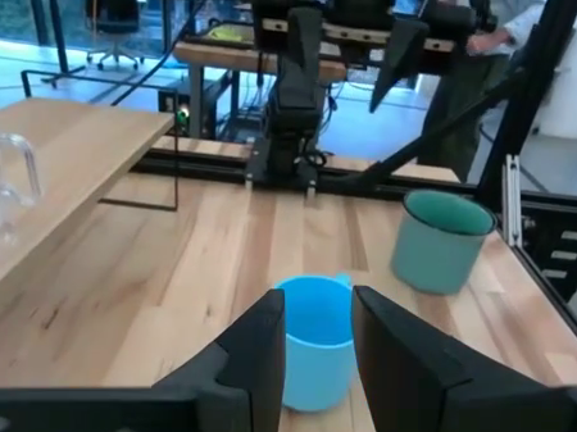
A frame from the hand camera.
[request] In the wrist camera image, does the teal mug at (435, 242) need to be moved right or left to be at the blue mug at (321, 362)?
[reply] left
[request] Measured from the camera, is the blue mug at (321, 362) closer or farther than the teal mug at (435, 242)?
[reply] closer
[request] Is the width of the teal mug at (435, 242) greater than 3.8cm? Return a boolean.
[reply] True
